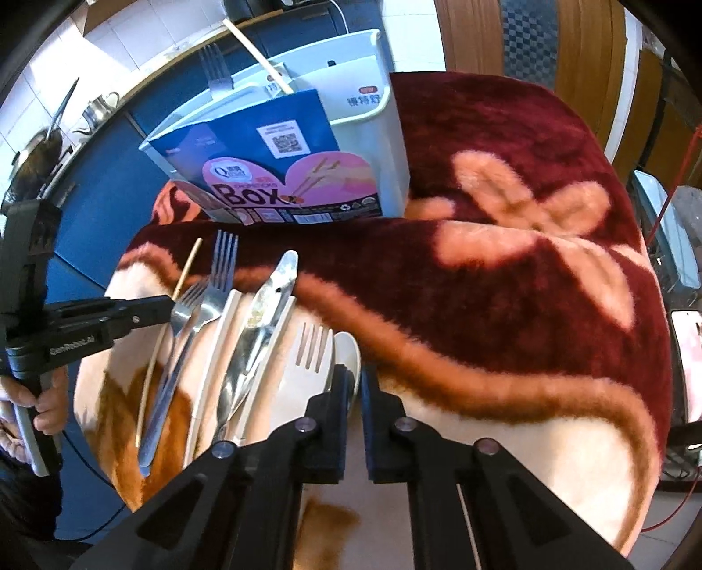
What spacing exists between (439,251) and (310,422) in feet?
0.375

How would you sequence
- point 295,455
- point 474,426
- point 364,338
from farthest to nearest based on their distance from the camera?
point 364,338 → point 474,426 → point 295,455

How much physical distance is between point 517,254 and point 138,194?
0.798 meters

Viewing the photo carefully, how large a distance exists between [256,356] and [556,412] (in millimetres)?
164

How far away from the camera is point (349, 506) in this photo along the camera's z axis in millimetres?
102

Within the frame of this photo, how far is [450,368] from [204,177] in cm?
18.4

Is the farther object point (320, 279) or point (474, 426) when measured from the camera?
point (320, 279)

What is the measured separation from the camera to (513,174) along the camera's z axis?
0.534ft

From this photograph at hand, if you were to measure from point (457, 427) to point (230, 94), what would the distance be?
0.635 feet

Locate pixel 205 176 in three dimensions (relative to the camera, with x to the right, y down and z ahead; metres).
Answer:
(-0.095, -0.084, 0.142)

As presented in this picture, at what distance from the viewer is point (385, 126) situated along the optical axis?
11.8cm

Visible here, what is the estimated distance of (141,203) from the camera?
518mm

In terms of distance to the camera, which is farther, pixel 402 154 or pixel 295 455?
pixel 402 154

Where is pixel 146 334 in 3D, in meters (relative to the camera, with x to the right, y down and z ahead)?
(-0.185, 0.027, 0.190)

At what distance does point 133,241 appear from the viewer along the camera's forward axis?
280 mm

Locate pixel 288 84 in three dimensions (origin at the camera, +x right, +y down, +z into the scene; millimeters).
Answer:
(-41, -142, 127)

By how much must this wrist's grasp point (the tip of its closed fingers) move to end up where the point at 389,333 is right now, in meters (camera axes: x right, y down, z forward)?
(0.018, -0.022, 0.005)

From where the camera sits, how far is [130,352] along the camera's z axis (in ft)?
0.619

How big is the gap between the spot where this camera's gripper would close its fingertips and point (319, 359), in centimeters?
2.1

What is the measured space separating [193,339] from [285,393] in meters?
0.089

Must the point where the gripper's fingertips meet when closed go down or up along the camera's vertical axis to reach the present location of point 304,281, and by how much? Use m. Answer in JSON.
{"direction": "up", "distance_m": 0.050}

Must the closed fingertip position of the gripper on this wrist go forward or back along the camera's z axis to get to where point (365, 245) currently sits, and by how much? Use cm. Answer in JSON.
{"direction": "forward", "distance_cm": 3.3}

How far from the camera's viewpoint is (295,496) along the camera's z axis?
5.5 cm

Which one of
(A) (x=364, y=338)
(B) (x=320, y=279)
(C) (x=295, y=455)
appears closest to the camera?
(C) (x=295, y=455)

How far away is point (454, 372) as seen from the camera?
0.117m

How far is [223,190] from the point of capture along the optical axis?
0.157m

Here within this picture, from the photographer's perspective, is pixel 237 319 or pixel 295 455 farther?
pixel 237 319
